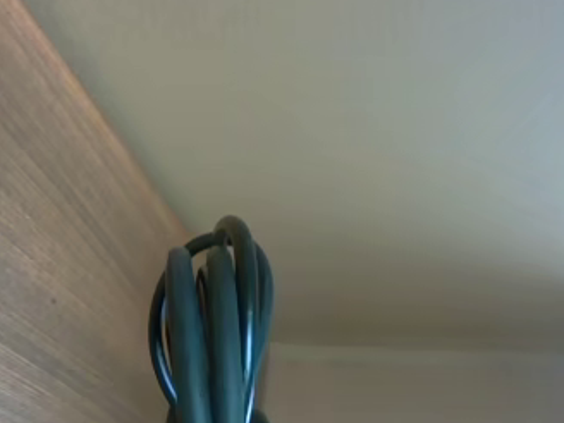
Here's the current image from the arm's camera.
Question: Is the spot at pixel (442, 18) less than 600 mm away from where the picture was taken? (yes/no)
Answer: yes

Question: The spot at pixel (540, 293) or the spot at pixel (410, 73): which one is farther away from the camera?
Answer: That would be the spot at pixel (540, 293).

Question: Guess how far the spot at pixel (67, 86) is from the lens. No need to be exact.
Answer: It's roughly 457 mm from the lens.

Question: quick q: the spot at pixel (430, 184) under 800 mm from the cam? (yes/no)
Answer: yes

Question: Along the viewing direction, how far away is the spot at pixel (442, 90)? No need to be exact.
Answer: Approximately 476 mm.

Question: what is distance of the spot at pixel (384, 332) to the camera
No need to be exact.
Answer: Approximately 876 mm.

